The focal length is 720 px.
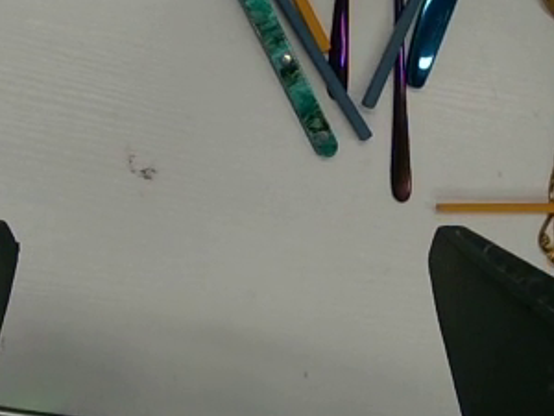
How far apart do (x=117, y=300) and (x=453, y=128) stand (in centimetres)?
20.4

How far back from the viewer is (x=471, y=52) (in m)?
0.393

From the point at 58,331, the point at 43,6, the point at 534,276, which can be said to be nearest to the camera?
the point at 534,276

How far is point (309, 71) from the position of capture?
14.93 inches

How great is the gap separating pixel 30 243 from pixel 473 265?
29.3 centimetres

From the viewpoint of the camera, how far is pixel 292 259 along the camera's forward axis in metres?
0.396

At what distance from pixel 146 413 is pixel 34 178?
14.1 centimetres

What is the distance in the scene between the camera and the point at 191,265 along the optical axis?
387 millimetres

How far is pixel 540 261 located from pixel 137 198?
0.755 feet

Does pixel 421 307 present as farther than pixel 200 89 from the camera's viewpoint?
Yes

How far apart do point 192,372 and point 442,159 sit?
17.9cm

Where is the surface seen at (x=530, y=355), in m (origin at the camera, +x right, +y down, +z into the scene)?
(0.035, 0.020, 0.102)

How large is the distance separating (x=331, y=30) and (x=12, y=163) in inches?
7.06

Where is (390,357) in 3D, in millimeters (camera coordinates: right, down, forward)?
(63, 83, 415)

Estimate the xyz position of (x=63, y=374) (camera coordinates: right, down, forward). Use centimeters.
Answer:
(-11.3, 8.8, 38.5)

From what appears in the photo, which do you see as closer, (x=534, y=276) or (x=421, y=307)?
(x=534, y=276)

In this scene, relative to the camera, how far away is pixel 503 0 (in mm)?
391

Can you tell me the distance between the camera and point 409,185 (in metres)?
0.399

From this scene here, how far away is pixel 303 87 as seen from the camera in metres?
0.374

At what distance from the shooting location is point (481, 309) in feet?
0.401

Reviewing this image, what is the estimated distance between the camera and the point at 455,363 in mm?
138

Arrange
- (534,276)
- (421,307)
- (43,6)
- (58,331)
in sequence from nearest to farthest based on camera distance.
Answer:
1. (534,276)
2. (43,6)
3. (58,331)
4. (421,307)

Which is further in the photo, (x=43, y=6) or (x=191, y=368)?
(x=191, y=368)
